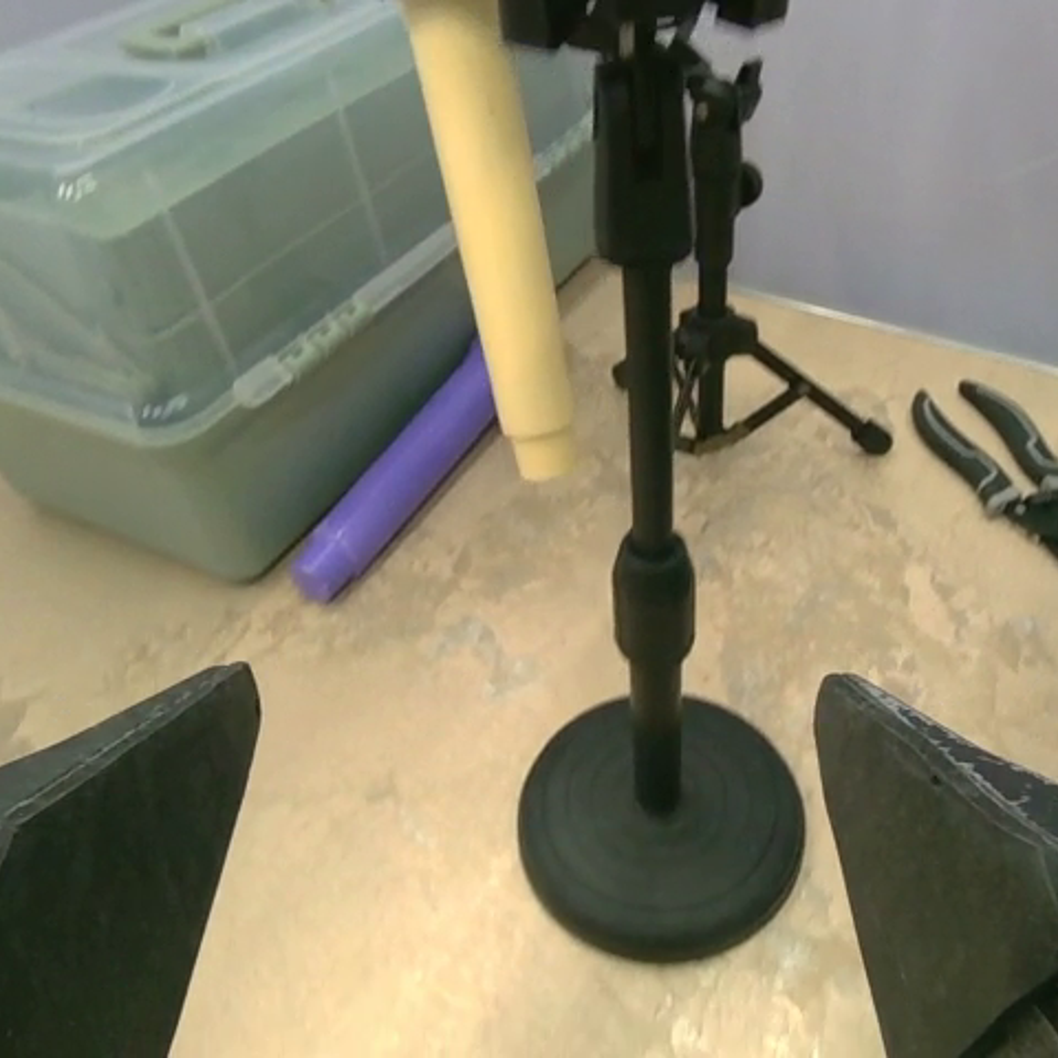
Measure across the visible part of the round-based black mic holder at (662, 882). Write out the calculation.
True size ≈ 10.6 cm
Opposite edges: (519, 829), (803, 829)
Size in pixels = 803 - 519 = 284 px
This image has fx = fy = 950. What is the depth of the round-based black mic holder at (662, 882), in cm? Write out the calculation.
Distance = focal length * true size / size in pixels = 950 * 10.6 / 284 = 35.5 cm
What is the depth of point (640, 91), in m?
0.177
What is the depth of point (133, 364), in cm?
39.0
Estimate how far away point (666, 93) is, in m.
0.178
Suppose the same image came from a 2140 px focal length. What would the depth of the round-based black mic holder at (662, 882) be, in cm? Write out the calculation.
Distance = focal length * true size / size in pixels = 2140 * 10.6 / 284 = 79.9 cm
